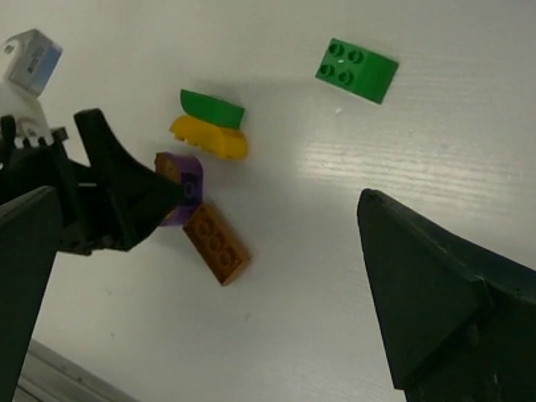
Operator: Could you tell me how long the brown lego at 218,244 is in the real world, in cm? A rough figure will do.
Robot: Looks like 6cm.
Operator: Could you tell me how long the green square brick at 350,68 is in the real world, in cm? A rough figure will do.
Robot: Looks like 5cm.
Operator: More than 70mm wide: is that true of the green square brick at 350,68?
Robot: no
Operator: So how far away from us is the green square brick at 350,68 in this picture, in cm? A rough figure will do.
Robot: Depth: 37cm.
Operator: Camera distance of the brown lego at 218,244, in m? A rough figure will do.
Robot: It's 0.43m away.
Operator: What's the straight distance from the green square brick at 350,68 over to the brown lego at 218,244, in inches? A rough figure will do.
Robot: About 7in.
